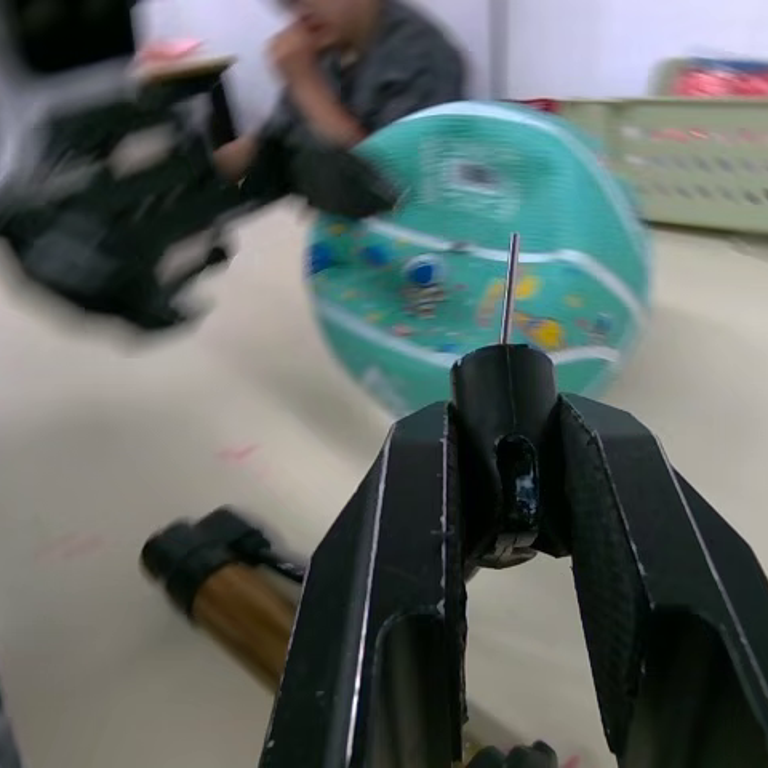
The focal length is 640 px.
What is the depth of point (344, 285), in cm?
31.0
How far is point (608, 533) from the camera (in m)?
0.068
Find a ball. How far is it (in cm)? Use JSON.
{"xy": [405, 284], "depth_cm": 29.8}
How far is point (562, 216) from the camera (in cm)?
25.9
